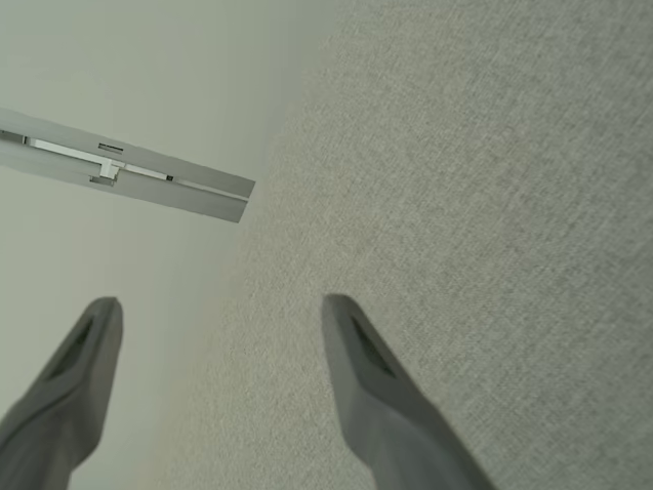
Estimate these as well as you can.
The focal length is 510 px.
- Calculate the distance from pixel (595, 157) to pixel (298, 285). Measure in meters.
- approx 0.169 m
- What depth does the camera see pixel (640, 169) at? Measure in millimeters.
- Somewhere near 159 mm.
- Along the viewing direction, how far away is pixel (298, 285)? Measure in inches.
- It's 11.9 in away.
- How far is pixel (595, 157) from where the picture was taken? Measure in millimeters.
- About 170 mm from the camera.
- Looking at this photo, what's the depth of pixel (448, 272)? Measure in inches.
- Approximately 8.1 in.
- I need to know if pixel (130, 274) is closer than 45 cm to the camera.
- No
